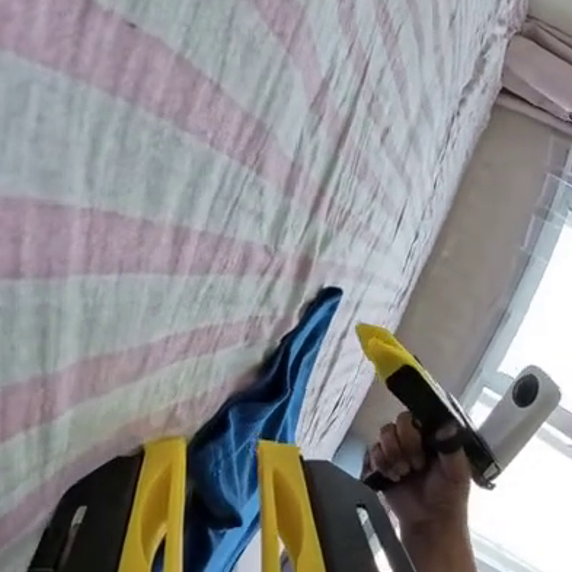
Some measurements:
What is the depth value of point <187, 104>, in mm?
approx. 97 mm

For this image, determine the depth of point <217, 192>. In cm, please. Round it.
approx. 13 cm

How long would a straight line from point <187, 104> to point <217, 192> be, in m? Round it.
approx. 0.04 m

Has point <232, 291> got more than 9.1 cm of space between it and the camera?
yes

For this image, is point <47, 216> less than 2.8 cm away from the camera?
no

